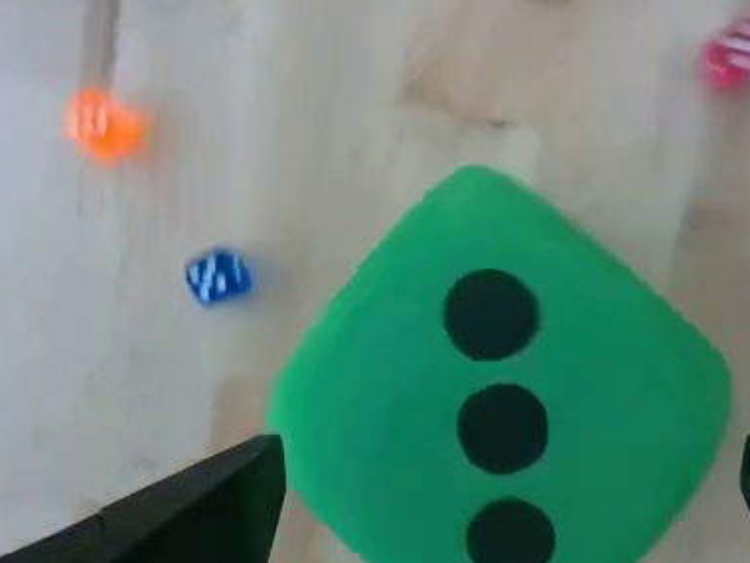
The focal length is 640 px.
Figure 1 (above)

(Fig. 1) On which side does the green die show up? right
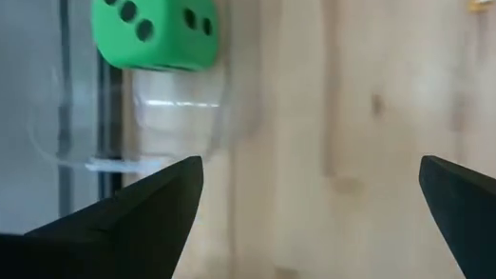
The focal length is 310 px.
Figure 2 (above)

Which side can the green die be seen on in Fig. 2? left
